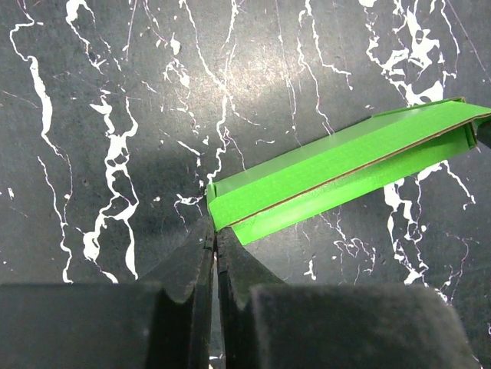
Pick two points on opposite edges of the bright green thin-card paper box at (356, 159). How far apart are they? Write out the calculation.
True size ≈ 12.3 cm
Edges: (213, 220), (483, 107)
Size in pixels = √((483 − 213)² + (220 − 107)²) = 293 px
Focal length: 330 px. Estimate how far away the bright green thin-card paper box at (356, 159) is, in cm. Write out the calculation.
Distance = focal length × true size / size in pixels = 330 × 12.3 / 293 = 13.9 cm
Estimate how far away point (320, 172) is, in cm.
13.8
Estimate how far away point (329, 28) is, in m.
0.220
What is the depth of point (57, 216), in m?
0.227
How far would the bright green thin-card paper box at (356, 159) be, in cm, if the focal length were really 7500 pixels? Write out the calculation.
Distance = focal length × true size / size in pixels = 7500 × 12.3 / 293 = 314.8 cm
